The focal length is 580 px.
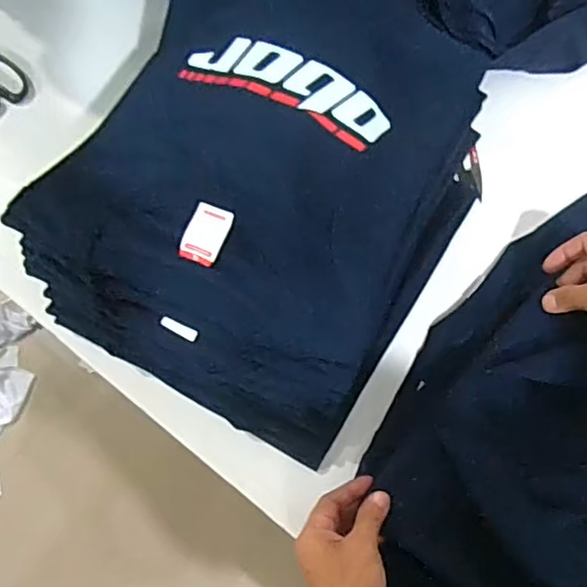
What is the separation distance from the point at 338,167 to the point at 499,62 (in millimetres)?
254

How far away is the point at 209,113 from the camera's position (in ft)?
1.740

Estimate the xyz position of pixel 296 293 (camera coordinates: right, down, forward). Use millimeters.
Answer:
(4, 1, 521)

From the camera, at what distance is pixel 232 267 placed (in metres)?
0.489

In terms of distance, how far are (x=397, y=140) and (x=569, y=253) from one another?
0.191 m

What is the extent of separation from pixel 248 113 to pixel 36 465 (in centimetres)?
125.7

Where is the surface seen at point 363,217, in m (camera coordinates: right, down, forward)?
(0.065, -0.066, 0.538)

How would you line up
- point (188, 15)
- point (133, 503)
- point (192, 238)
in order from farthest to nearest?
1. point (133, 503)
2. point (188, 15)
3. point (192, 238)

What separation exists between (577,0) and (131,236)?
0.532 meters

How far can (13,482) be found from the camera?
145.5 centimetres

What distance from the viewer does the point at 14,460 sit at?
4.817 feet

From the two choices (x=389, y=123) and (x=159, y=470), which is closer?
(x=389, y=123)

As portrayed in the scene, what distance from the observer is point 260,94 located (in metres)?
0.521

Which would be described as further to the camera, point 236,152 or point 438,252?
point 438,252

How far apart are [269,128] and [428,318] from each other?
0.785ft

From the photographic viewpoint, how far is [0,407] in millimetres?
1499

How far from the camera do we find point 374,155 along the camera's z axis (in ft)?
1.757

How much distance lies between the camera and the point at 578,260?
0.537m

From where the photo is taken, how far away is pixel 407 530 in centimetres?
55.0

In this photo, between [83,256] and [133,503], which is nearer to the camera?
[83,256]

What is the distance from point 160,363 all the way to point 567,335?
1.306 ft

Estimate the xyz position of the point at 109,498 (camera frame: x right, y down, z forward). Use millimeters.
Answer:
(-454, 510, 1440)

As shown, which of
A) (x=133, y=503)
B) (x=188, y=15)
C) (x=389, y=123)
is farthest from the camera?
(x=133, y=503)
